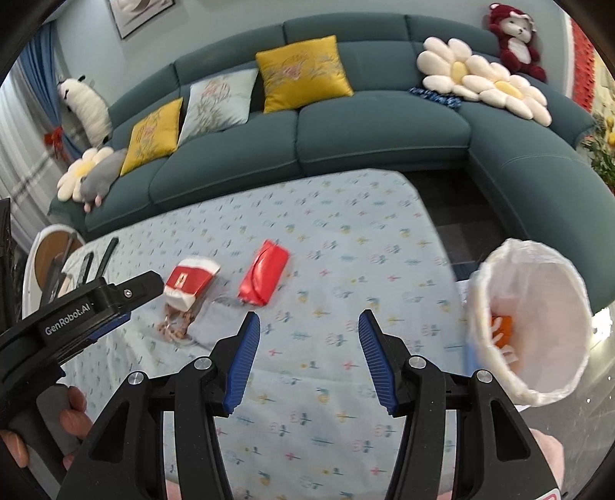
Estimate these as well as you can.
1. How far back from the lens is the point at 198,234?
(1) 90 centimetres (2) 171 centimetres (3) 47 centimetres
3
2. What distance is the point at 429,345 from the camera at?
(1) 4 centimetres (2) 7 centimetres (3) 25 centimetres (4) 13 centimetres
3
3. Depth reading at the point at 270,281?
(1) 35 centimetres (2) 72 centimetres
1
4. Who's closer to the camera, the point at 447,344 or the point at 170,311?
(1) the point at 447,344 (2) the point at 170,311
1
